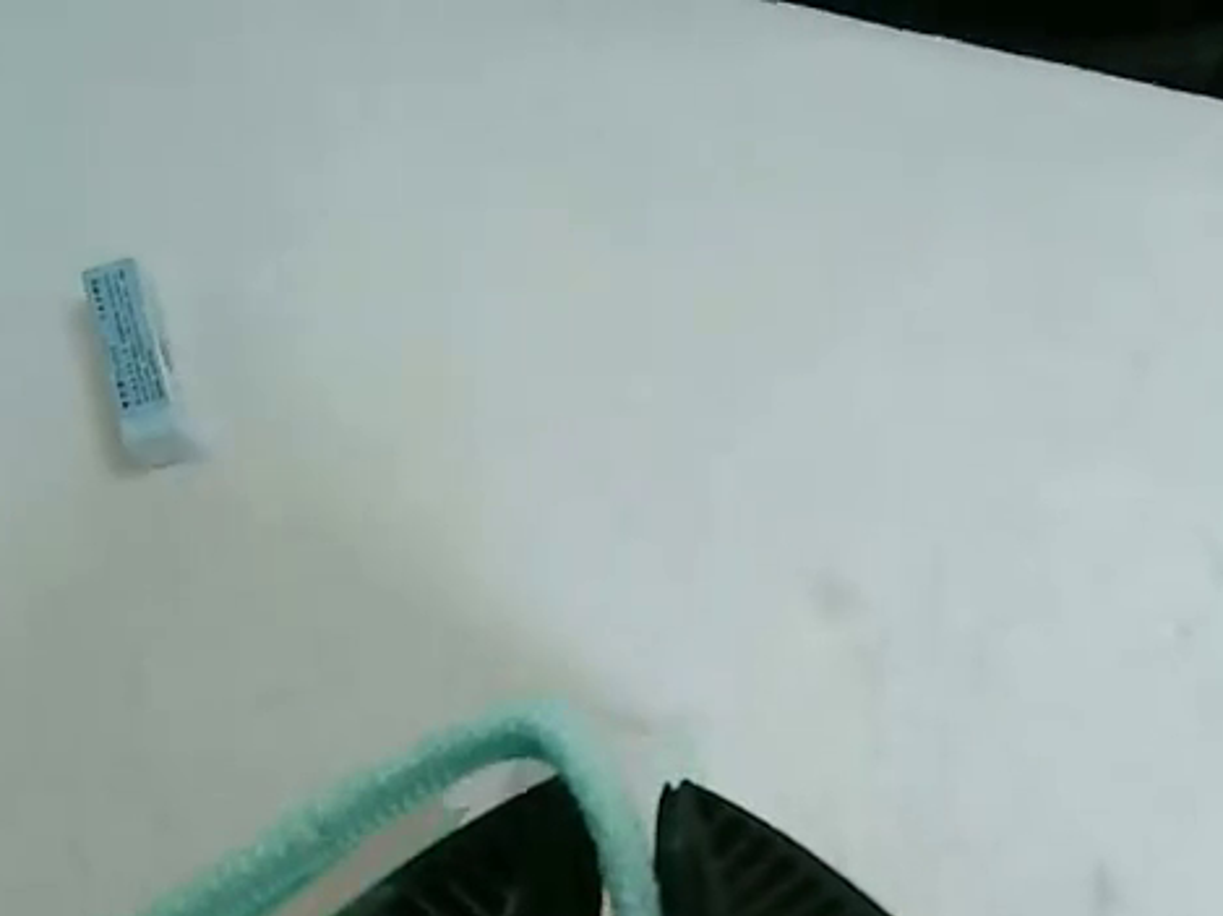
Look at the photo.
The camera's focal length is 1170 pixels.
(1) Please, the length of the small blue eraser at <134, 361>?
Solution: 2.5in.
(2) What's the minimum gripper opening that fits around the small blue eraser at <134, 361>?
Solution: 0.7in.
(3) Camera-to-small blue eraser at <134, 361> range?
Solution: 13.3in.
